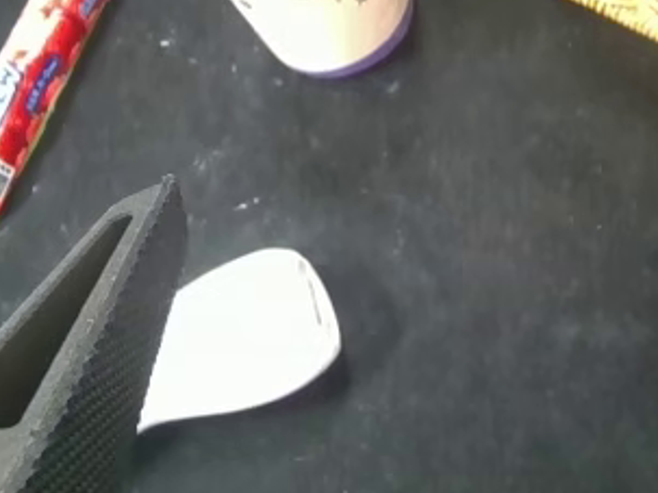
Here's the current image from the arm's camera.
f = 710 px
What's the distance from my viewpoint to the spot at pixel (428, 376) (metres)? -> 0.229 m
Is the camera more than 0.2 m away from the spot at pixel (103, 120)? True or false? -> true
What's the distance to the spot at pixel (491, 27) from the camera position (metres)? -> 0.267 m
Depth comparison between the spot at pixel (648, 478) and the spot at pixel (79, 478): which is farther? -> the spot at pixel (648, 478)
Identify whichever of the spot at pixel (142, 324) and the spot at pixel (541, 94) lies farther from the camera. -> the spot at pixel (541, 94)
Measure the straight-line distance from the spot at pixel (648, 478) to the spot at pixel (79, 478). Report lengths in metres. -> 0.166 m
